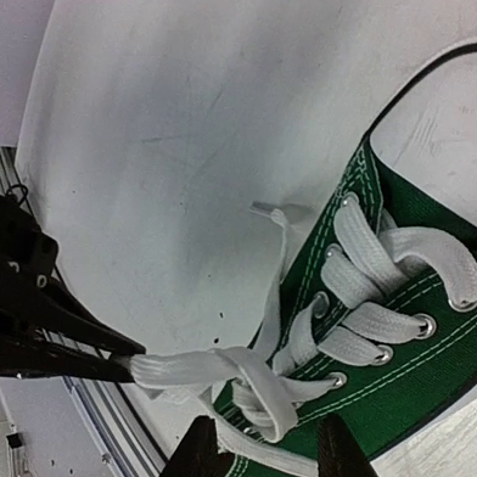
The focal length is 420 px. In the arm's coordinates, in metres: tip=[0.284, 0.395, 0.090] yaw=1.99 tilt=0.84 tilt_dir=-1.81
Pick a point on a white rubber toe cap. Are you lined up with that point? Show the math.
White rubber toe cap: at (476, 135)
Going straight down, the gripper lands at: (371, 373)
Error right in the image ≈ 0.035 m
Error up in the image ≈ 0.074 m
Image right, in the arm's axes = (cos(yaw), sin(yaw)) = (cos(1.99), sin(1.99)) = (-0.407, 0.913)
Image up, in the arm's axes = (-sin(yaw), cos(yaw)) = (-0.913, -0.407)
Move = error right · image right + error up · image up = 0.035 · (-0.407, 0.913) + 0.074 · (-0.913, -0.407) = (-0.082, 0.002) m
Goal = tip + move = (0.284, 0.395) + (-0.082, 0.002) = (0.202, 0.397) m
Length of the move = √((-0.082)² + 0.002²) = 0.082 m
Lined up (within 0.02 m)? 0.082 ≥ 0.02, so no
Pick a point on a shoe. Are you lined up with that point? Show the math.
Shoe: at (441, 259)
Going straight down, the gripper lands at: (371, 373)
Error right in the image ≈ 0.026 m
Error up in the image ≈ 0.040 m
Image right, in the arm's axes = (cos(yaw), sin(yaw)) = (cos(1.99), sin(1.99)) = (-0.407, 0.913)
Image up, in the arm's axes = (-sin(yaw), cos(yaw)) = (-0.913, -0.407)
Move = error right · image right + error up · image up = 0.026 · (-0.407, 0.913) + 0.040 · (-0.913, -0.407) = (-0.047, 0.007) m
Goal = tip + move = (0.284, 0.395) + (-0.047, 0.007) = (0.237, 0.402) m
Length of the move = √((-0.047)² + 0.007²) = 0.048 m
Lined up (within 0.02 m)? 0.048 ≥ 0.02, so no
